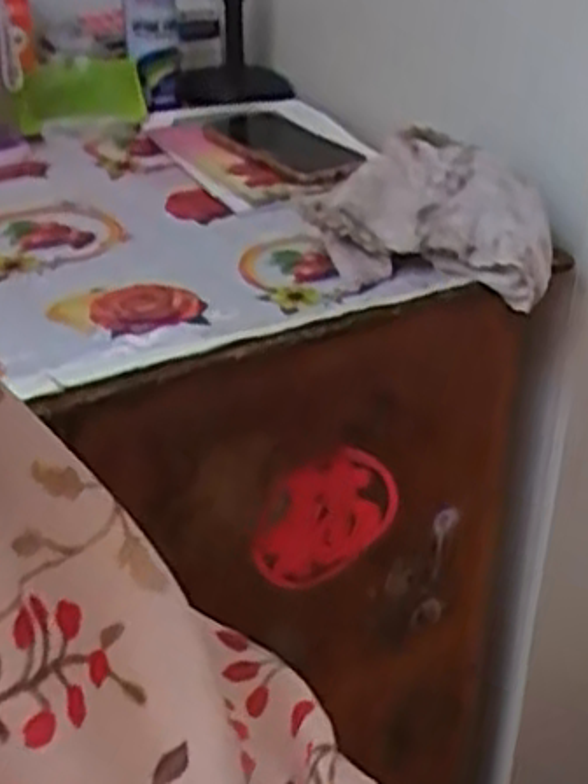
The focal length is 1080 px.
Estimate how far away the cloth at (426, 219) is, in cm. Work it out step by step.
Endpoints: (301, 213), (547, 213)
Actual size ≈ 18.6 cm
Size in pixels = 547 - 301 = 246 px
Distance = focal length × actual size / size in pixels = 1080 × 18.6 / 246 = 81.7 cm
